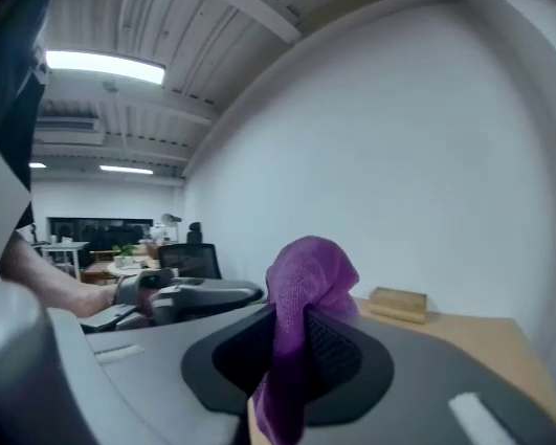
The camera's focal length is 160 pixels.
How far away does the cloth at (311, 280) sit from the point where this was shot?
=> 0.3 feet.
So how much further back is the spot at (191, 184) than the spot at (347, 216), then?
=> 8.2 feet.
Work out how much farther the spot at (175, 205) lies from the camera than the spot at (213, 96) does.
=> 6.9 feet.
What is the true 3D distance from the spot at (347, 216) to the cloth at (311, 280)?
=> 2.5 feet.
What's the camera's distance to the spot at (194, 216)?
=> 9.7 feet.
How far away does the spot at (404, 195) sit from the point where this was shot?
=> 1.8 feet.
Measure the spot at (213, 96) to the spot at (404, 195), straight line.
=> 8.2 feet.
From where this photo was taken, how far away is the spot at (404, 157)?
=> 1.7 feet.
